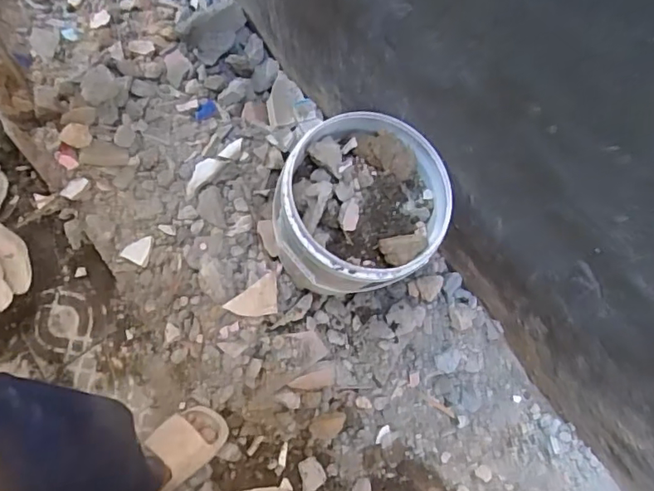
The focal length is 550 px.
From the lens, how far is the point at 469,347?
129.0 centimetres

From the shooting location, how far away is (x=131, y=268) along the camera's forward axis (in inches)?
48.48

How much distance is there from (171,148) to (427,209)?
657mm

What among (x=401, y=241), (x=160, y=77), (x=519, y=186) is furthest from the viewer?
(x=160, y=77)

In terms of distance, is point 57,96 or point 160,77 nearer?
point 57,96

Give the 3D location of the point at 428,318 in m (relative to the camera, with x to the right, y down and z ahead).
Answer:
(0.240, 0.173, 1.287)

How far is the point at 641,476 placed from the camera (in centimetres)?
108.1

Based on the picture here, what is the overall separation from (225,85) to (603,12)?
1.025 metres

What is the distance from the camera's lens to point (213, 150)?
4.340ft

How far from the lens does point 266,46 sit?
1448mm

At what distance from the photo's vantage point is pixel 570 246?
0.822m

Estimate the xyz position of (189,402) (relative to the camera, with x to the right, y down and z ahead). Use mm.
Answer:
(-292, 335, 1162)

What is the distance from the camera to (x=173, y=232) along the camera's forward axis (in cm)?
124.4

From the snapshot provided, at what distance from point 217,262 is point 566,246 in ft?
2.385

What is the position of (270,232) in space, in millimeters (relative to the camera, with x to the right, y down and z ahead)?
(-131, -30, 1253)

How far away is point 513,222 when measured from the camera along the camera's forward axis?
36.44 inches

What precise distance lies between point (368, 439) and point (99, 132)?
946mm

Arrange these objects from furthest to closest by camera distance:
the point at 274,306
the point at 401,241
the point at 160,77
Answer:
the point at 160,77, the point at 274,306, the point at 401,241

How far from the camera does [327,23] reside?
1128mm

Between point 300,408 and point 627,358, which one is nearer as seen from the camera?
point 627,358

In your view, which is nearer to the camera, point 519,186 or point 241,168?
point 519,186

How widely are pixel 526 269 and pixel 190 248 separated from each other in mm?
715

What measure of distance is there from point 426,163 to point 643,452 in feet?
2.218
